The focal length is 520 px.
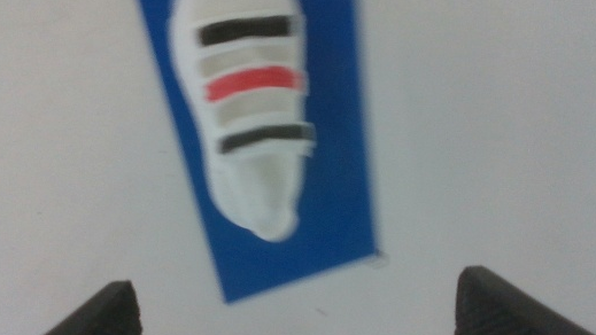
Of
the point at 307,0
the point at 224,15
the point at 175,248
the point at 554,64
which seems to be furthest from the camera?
the point at 554,64

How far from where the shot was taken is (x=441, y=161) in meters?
0.31

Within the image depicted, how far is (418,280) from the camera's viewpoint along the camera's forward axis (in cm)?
34.5

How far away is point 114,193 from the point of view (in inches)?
10.14

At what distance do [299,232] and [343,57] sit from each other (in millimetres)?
100

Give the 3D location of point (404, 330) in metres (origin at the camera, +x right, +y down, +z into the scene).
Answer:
(0.074, 0.114, 0.360)

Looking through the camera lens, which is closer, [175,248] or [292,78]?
[292,78]

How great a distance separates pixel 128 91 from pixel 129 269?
3.80 inches

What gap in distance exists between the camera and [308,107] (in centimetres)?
26.7

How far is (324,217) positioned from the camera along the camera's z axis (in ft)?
0.97

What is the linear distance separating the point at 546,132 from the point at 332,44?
0.16m

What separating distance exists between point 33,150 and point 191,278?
105mm

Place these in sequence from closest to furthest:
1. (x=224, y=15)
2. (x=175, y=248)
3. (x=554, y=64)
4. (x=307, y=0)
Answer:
(x=224, y=15) < (x=307, y=0) < (x=175, y=248) < (x=554, y=64)

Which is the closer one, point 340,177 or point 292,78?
point 292,78

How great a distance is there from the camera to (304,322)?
325 millimetres

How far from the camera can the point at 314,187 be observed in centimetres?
28.7

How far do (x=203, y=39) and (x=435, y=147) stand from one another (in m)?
0.15

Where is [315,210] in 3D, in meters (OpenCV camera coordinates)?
(0.010, 0.024, 0.293)

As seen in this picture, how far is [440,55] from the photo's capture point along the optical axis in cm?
28.1

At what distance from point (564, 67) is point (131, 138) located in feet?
0.82

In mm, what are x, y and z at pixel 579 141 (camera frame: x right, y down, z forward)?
(182, -17, 343)

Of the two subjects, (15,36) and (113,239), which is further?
(113,239)

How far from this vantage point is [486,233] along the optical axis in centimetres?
34.9
